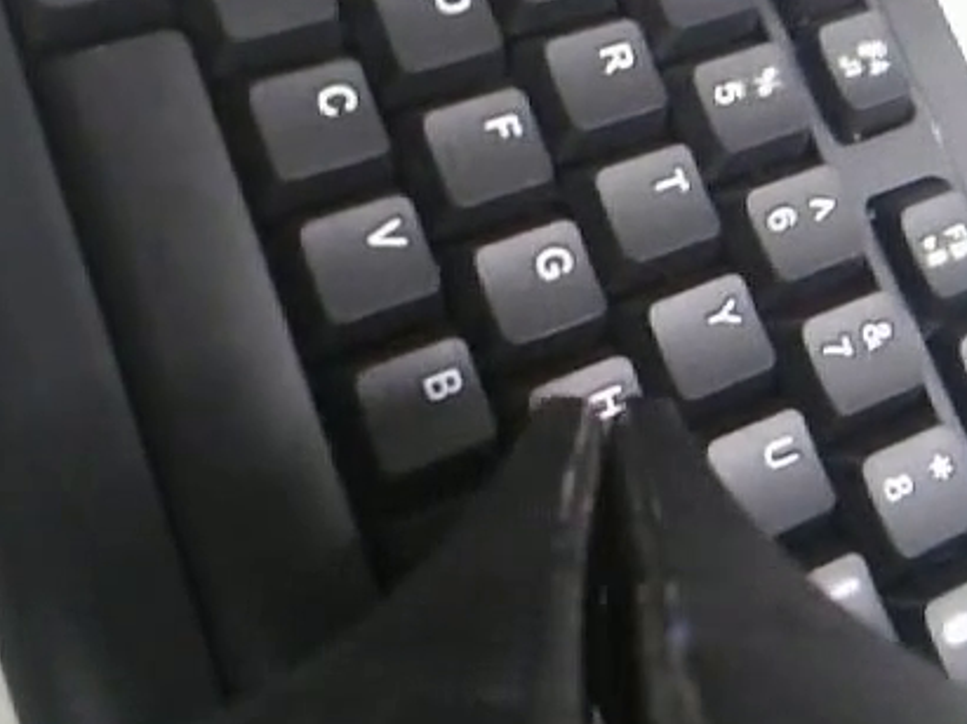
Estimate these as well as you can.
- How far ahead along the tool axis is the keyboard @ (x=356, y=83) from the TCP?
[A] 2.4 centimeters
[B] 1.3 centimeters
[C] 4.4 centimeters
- [C] 4.4 centimeters
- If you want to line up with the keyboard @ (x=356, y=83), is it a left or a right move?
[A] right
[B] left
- [B] left
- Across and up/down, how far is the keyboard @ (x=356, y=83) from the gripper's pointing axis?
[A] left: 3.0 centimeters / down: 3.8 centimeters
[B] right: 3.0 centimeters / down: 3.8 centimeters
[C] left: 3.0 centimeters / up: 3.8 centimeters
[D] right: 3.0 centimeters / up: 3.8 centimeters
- [C] left: 3.0 centimeters / up: 3.8 centimeters
